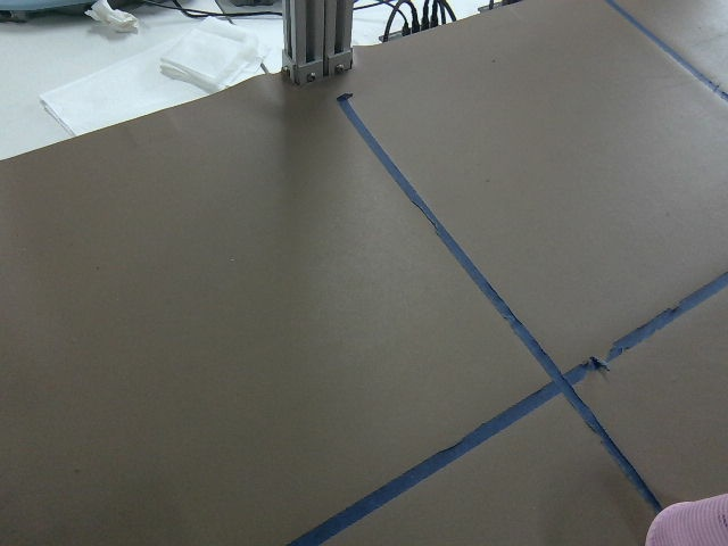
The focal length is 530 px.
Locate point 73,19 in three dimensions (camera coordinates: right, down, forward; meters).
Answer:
(-0.400, -0.352, 0.723)

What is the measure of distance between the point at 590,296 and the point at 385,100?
27.7 cm

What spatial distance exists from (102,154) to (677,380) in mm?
518

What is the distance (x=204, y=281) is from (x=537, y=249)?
11.11 inches

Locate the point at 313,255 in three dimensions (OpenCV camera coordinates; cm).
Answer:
(-4.3, -1.7, 43.9)

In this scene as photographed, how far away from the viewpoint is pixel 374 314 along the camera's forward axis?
416mm

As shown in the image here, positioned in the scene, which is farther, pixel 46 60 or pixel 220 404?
pixel 46 60

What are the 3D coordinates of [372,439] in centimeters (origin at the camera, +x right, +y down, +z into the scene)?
(0.5, 11.3, 36.6)

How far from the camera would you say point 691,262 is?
0.467 meters

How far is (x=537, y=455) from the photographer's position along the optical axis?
1.212 ft

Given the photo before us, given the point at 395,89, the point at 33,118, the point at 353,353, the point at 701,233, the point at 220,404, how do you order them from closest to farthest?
the point at 220,404, the point at 353,353, the point at 701,233, the point at 395,89, the point at 33,118

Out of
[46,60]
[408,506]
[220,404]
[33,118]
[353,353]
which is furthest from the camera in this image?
[46,60]

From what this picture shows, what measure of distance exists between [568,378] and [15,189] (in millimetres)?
479

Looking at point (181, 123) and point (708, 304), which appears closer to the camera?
point (708, 304)

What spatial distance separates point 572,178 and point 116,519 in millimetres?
467

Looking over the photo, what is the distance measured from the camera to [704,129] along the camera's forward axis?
1.839 feet

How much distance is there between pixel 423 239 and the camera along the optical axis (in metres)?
0.457

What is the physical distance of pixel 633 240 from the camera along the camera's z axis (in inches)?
18.69

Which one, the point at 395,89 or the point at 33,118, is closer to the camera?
the point at 395,89

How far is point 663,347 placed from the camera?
421mm

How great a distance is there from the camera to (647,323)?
1.414 feet

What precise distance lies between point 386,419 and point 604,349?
18.3 centimetres

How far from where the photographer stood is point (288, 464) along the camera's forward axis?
354 mm
